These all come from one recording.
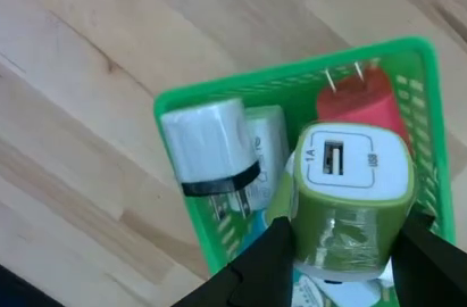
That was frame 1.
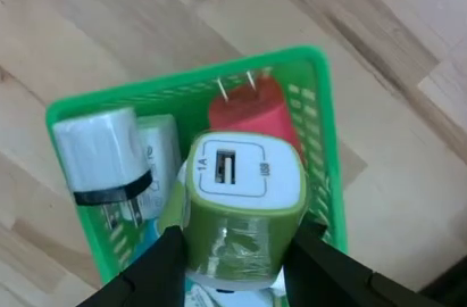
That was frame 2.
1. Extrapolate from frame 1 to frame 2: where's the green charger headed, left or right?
Left
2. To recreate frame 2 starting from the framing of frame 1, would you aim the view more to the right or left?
Right
